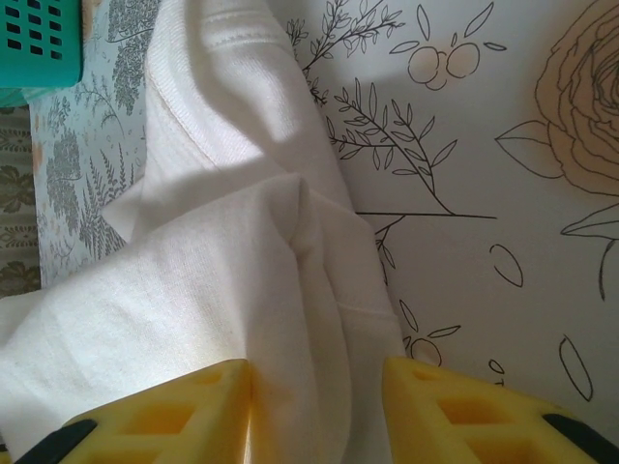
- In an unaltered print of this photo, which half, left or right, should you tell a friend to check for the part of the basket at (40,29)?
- Left
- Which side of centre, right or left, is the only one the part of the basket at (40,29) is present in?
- Left
